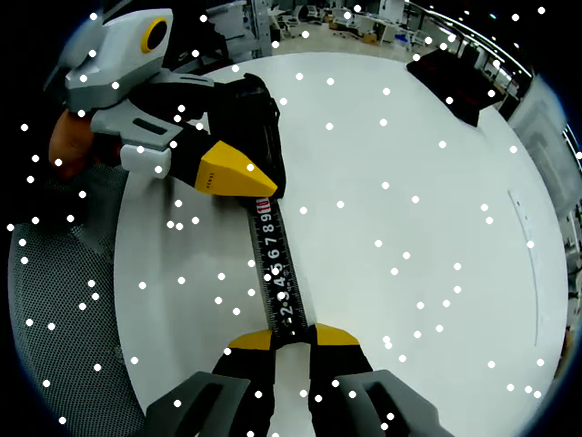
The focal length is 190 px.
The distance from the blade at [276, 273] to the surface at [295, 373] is 0.079 metres.
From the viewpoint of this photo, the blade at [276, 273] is 0.116 metres away.
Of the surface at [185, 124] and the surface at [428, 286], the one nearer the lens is the surface at [185, 124].
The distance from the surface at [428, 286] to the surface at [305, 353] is 0.114 metres.
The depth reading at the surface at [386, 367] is 0.110 metres.
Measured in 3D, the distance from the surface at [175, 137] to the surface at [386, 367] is 0.218 metres.
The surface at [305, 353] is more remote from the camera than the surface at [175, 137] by 0.027 metres.
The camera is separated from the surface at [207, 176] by 0.104 metres.
